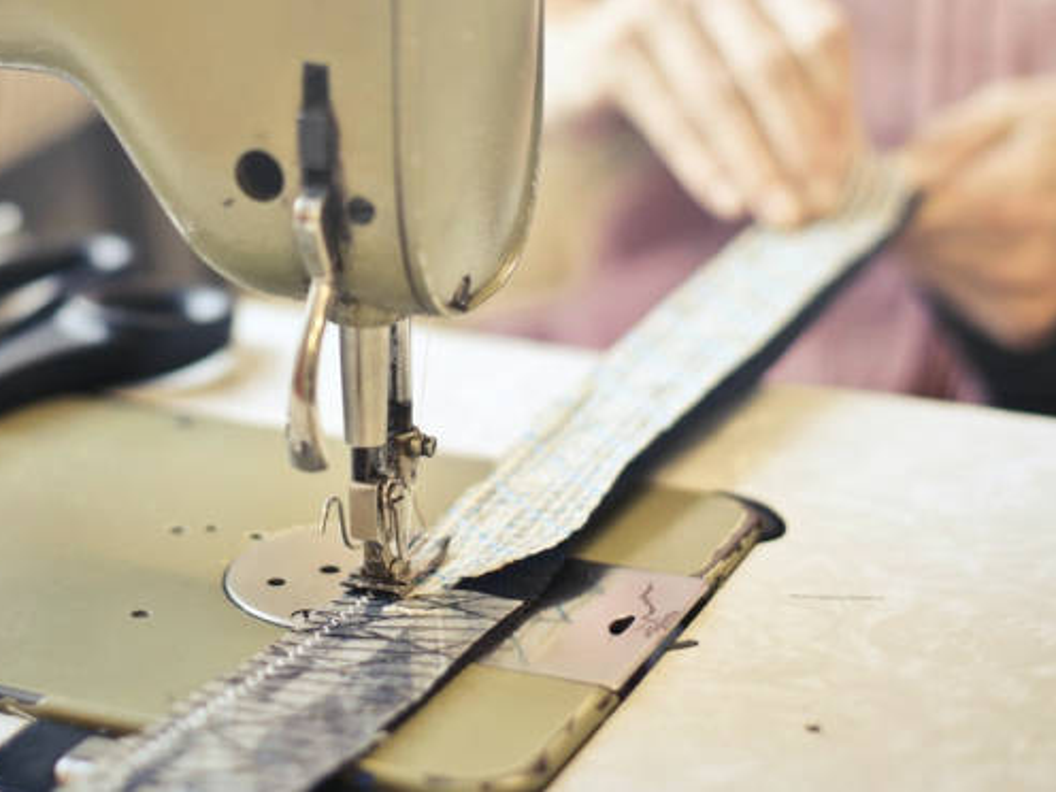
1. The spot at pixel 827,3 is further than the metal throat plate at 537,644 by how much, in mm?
about 388 millimeters
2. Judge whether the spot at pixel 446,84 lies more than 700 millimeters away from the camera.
yes
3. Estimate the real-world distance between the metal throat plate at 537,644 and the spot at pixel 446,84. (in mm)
about 159 millimeters
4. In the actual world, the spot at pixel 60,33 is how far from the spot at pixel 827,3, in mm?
about 470 millimeters
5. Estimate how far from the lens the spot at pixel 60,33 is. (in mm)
about 886 millimeters
